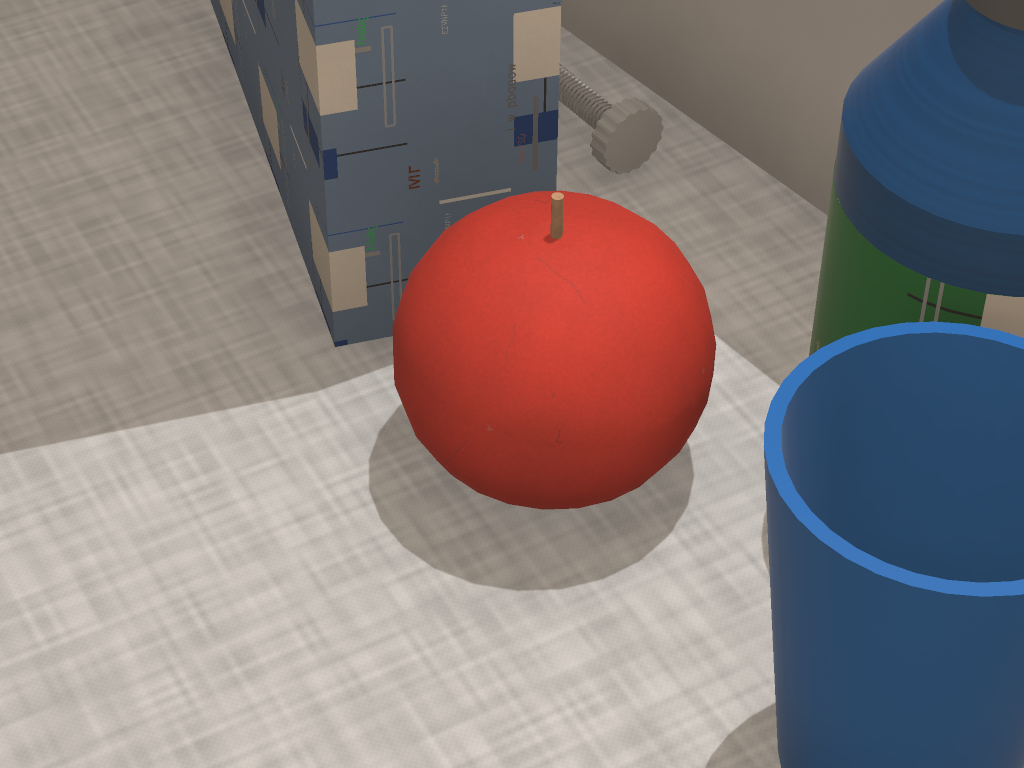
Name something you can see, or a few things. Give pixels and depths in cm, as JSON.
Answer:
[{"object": "bolt", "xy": [614, 125], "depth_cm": 56.3}]

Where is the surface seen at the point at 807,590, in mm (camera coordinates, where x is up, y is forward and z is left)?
(-35, 382, -50)

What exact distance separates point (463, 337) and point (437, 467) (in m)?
0.06

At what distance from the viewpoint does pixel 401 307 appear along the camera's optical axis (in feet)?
1.54

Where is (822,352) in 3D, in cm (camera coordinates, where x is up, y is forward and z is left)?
(0.6, 40.1, -5.6)

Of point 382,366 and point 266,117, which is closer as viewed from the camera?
point 382,366

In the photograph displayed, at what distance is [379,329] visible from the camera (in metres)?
0.53

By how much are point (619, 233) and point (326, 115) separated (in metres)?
0.07

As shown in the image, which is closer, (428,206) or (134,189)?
(428,206)

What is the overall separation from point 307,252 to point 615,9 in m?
0.12

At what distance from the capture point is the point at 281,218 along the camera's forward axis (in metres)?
0.56

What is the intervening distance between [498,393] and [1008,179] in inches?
4.36

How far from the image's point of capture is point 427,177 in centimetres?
49.9

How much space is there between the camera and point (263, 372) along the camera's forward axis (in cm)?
52.0

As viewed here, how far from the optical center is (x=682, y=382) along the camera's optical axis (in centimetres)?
45.8

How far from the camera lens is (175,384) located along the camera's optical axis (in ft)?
1.70

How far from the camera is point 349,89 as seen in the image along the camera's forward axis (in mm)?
477

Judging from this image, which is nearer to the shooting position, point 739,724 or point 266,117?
point 739,724
